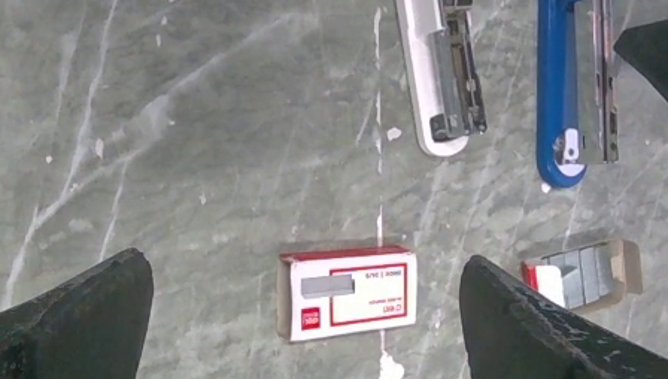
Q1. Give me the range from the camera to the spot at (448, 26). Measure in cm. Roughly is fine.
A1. 31 centimeters

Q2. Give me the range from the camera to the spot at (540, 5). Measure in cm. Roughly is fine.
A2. 38 centimeters

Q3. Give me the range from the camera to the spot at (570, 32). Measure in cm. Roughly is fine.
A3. 37 centimeters

